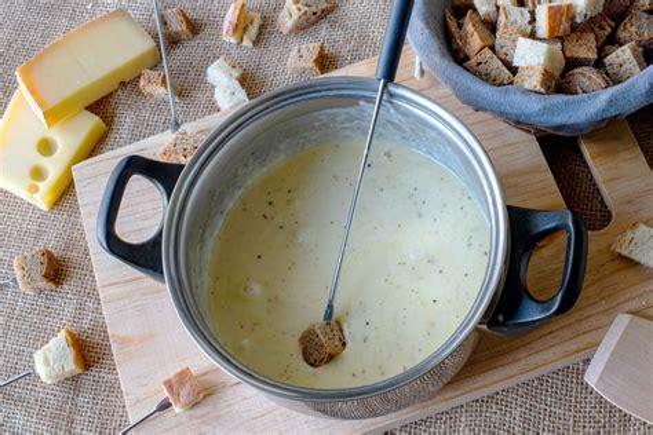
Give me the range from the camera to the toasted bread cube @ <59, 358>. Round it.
Around 86 cm.
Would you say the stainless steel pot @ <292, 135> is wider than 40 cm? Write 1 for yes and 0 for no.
0
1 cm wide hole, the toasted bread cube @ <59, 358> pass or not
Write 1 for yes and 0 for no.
0
